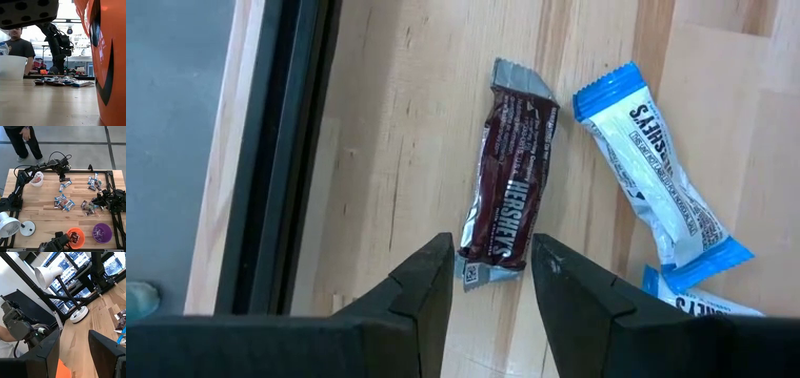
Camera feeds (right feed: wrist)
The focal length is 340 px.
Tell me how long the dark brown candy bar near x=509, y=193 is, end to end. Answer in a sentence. At full length, the dark brown candy bar near x=509, y=193 measures close to 8.7 centimetres.
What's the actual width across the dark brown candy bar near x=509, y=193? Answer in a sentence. For the dark brown candy bar near x=509, y=193, the width is 2.8 centimetres.
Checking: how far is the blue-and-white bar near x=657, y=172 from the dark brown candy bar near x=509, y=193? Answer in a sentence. Taking depth into account, the blue-and-white bar near x=657, y=172 and the dark brown candy bar near x=509, y=193 are 5.5 centimetres apart.
